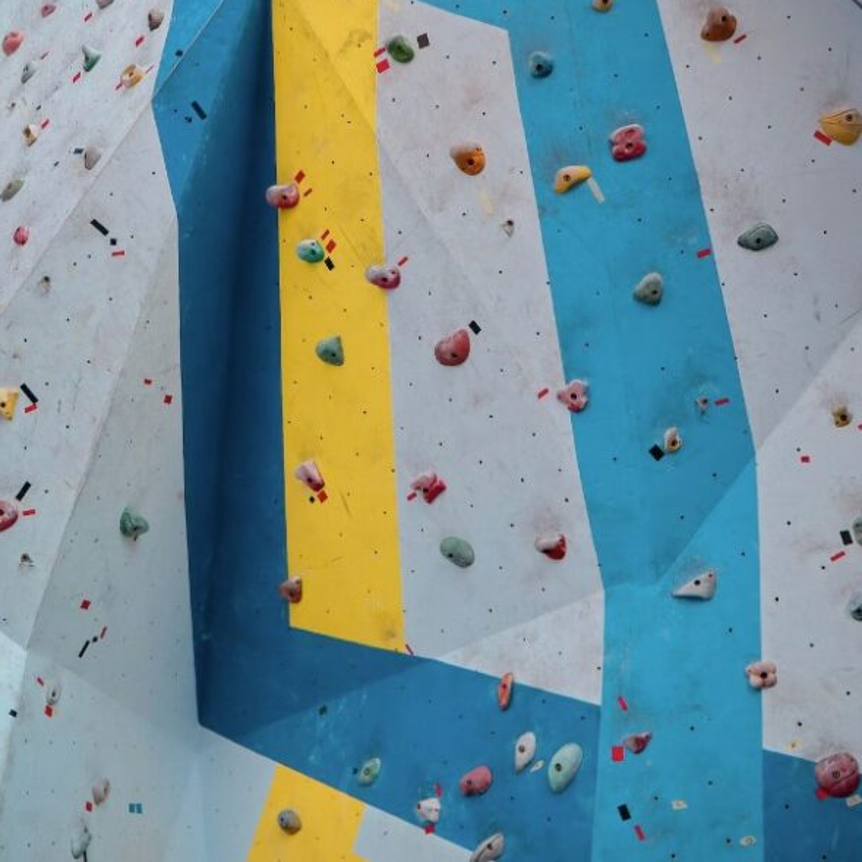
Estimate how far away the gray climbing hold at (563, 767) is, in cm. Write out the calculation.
Edge pixels: (577, 743), (551, 790)
Physical size ~ 12.6 cm
Size in pixels = sqrt((577 - 551)**2 + (790 - 743)**2) = 54 px
Focal length ~ 1330 px
Depth = focal length * physical size / size in pixels = 1330 * 12.6 / 54 = 310.3 cm
